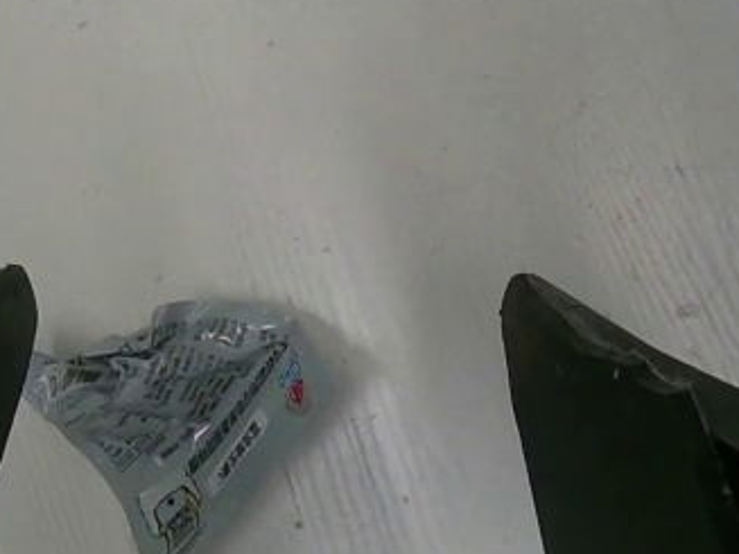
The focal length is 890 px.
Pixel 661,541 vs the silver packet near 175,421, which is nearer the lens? That's pixel 661,541.
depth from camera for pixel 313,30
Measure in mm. Maybe 280mm.
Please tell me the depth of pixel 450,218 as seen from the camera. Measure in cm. Looks like 26.9cm.
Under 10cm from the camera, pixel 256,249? no
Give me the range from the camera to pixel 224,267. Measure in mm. Roughly 286mm from the viewpoint.
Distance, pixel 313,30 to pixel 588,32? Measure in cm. Roughly 8.6cm in a straight line.
